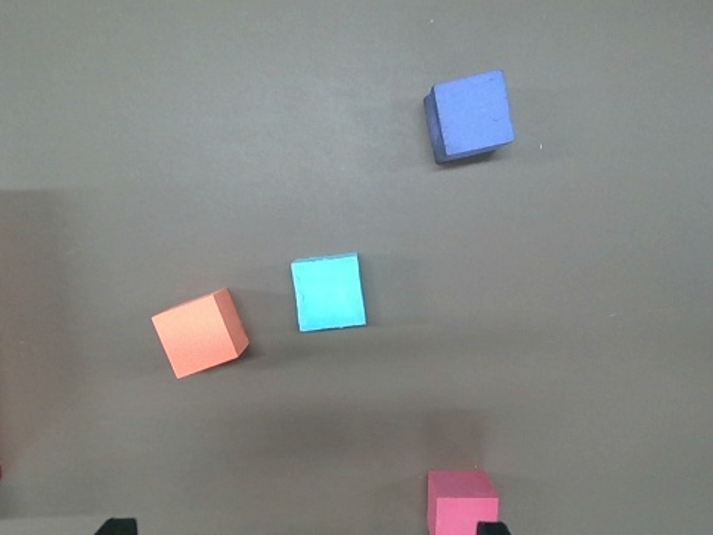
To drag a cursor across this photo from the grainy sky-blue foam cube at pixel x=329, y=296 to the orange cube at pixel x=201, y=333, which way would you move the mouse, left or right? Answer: left
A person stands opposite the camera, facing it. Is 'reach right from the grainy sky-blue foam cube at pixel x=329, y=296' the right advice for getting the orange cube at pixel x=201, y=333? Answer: yes
